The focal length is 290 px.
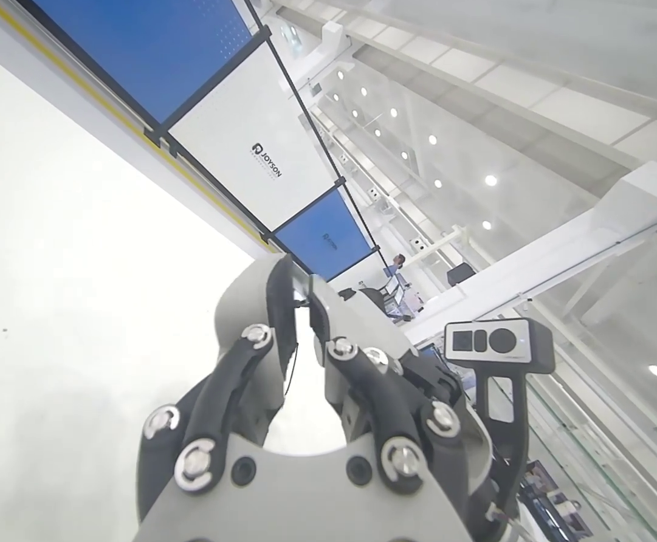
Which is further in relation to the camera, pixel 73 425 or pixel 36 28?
pixel 36 28

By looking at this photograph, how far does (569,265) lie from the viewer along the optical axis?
283.4 centimetres

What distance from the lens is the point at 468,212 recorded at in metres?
4.886

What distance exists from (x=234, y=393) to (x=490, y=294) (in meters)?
3.675

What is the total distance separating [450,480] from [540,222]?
15.324ft

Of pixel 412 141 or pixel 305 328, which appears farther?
pixel 412 141

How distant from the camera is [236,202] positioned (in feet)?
8.102

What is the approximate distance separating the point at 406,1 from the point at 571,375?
604.5cm

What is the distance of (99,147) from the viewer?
33.3 cm

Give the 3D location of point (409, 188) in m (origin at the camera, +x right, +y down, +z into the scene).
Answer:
(1.586, -1.620, 5.637)

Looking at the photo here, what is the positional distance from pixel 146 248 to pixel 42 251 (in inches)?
4.48

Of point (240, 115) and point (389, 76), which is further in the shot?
point (389, 76)

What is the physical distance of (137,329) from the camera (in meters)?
0.237

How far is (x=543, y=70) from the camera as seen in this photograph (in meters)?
3.136

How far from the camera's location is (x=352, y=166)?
6025 mm

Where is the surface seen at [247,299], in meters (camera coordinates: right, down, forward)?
(-0.034, 0.012, 0.113)

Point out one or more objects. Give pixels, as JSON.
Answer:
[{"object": "zip tie", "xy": [295, 357]}]

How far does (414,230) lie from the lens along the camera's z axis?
5.331 meters
